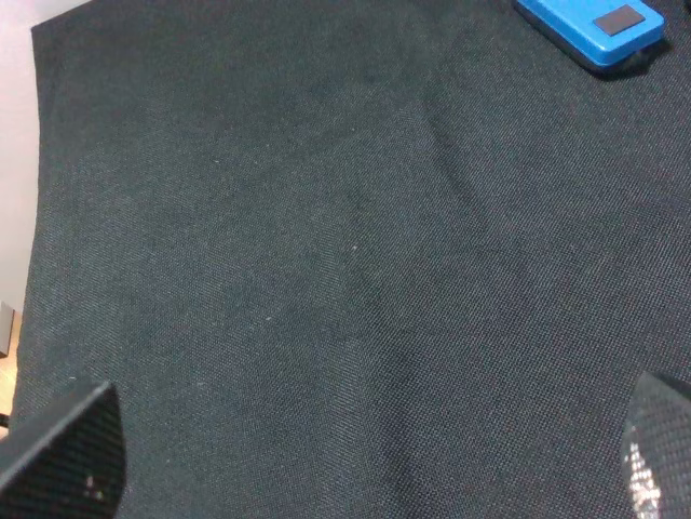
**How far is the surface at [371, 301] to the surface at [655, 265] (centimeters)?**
Close to 16.2 cm.

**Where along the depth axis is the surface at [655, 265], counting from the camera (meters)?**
About 0.374 m from the camera.

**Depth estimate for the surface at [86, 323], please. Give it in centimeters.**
Roughly 41.3 cm from the viewpoint.

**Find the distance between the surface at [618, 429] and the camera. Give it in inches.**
Roughly 13.1 in from the viewpoint.

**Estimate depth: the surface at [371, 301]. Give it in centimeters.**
Roughly 38.9 cm.

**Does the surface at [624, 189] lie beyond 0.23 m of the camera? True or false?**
True

